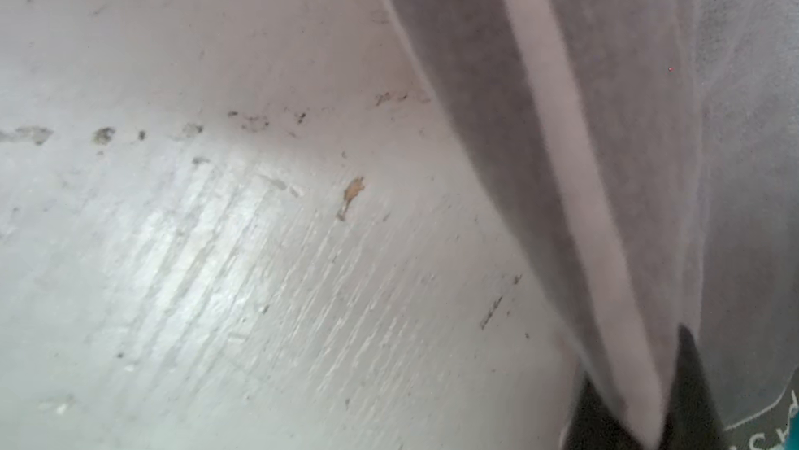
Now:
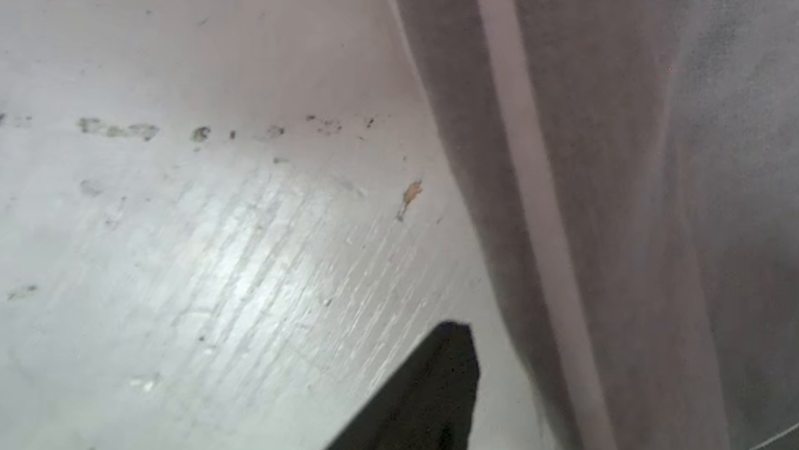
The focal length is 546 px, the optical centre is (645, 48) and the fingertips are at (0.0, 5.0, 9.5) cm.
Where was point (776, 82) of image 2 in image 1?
[751, 63]
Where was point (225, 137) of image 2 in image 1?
[133, 137]
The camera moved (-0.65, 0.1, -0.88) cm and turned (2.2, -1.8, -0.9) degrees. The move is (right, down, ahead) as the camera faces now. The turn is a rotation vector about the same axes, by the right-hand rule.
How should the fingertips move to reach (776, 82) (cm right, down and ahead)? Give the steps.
Match in image 1: (751, 63)
Lens distortion: small
Corrected for the turn = (751, 63) rotated by (-2.2, 1.8, 0.9) degrees = (769, 86)
Parallax in x = 769 - 776 = -7 px, too small to triangulate
Estimated depth: about 17.0 cm
Right of the camera = (x - centre x) * depth / focal length = (776 - 645) * 17.0 / 546 = 4.1 cm
Down from the camera = (y - centre y) * depth / focal length = (82 - 48) * 17.0 / 546 = 1.1 cm
From the fingertips = (right, down, depth) - fingertips = (4.1, 1.1, 17.0) - (0.0, 5.0, 9.5) = (4.1, -3.9, 7.5) cm
Between the fingers? no
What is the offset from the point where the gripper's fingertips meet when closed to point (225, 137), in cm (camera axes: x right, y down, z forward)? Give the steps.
Match in image 1: (133, 137)
Lens distortion: small
Corrected for the turn = (133, 137) rotated by (-2.2, 1.8, 0.9) degrees = (160, 148)
Parallax in x = 160 - 225 = -65 px
Pixels from centre = 160 - 645 = -485 px
Depth = (focal length * move right - pixels from centre * move ahead) / parallax = (546 * (-0.65) - (-485) * (-0.88)) / (-65) = (-354.9 - 426.8) / (-65) = -781.7 / (-65) = 12.0 cm
Right of the camera: about -9.3 cm
Down from the camera: about 1.8 cm
From the fingertips = (right, down, depth) - fingertips = (-9.3, 1.8, 12.0) - (0.0, 5.0, 9.5) = (-9.3, -3.2, 2.5) cm
Between the fingers? no
